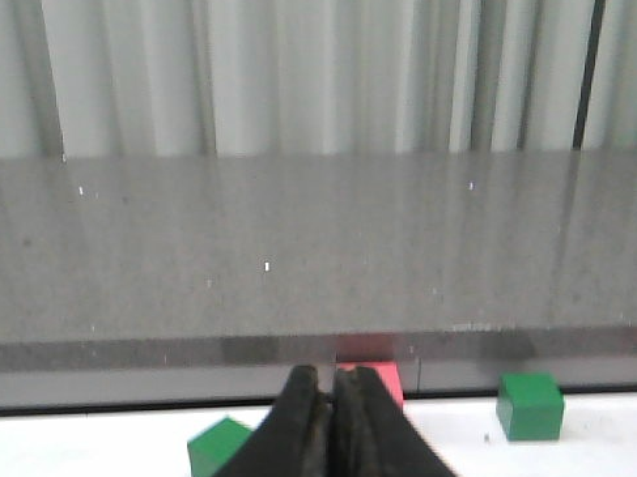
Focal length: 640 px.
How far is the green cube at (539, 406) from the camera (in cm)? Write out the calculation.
Physical span ≈ 6.6 cm
Endpoints: (497, 408), (564, 405)
Span in the image = √((564 − 497)² + (408 − 405)²) = 67 px
Depth = focal length × physical span / span in the image = 640 × 6.6 / 67 = 63.0 cm
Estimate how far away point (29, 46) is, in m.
1.14
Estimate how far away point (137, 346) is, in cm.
63.1
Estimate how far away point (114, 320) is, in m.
0.66
